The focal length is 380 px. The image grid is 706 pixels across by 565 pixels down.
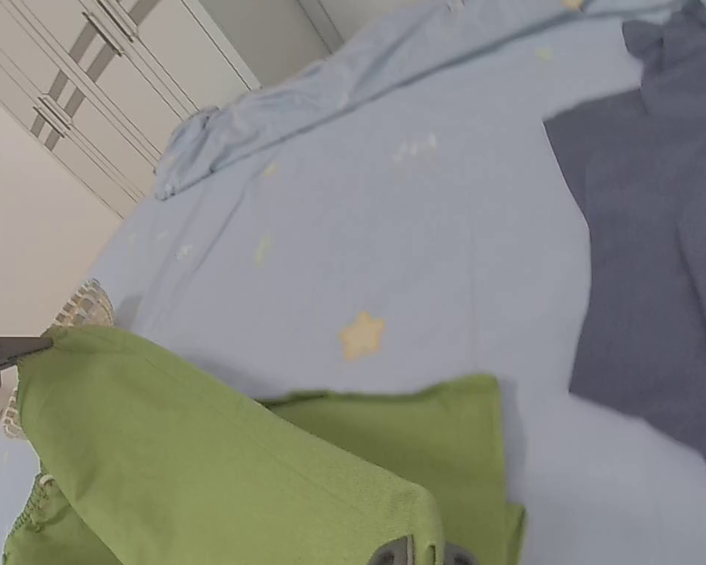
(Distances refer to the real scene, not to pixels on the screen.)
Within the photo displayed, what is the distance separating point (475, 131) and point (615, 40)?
0.244 m

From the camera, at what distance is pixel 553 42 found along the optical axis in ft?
1.449

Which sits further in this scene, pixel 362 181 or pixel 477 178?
pixel 362 181

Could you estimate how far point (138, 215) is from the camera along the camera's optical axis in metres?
1.185

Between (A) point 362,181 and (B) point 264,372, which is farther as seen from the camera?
(A) point 362,181

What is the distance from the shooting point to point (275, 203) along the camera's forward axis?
517mm

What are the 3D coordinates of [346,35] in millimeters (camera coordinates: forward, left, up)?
(1551, 57, 1057)

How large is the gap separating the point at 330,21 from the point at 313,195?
1.462 metres

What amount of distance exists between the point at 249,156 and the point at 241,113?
0.619 ft

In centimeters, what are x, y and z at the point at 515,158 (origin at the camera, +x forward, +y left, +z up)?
(30.7, -13.4, 11.0)

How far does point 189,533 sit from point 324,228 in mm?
296

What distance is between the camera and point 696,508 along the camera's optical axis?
0.310 ft

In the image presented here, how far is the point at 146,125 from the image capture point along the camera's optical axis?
1.620 meters

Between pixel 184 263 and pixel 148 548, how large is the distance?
1.499ft

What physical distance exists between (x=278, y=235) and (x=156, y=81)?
1408 mm

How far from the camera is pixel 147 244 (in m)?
0.827

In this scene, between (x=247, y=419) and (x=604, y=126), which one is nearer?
(x=247, y=419)

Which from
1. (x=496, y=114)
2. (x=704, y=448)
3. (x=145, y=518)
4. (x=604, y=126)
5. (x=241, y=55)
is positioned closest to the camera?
(x=704, y=448)

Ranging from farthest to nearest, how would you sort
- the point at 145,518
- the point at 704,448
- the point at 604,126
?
the point at 604,126
the point at 145,518
the point at 704,448

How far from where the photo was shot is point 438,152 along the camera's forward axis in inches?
14.90

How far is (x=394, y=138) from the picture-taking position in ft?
1.501

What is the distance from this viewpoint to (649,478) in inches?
4.46

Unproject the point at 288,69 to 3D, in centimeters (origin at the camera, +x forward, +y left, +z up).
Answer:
(140.4, 25.8, 80.3)
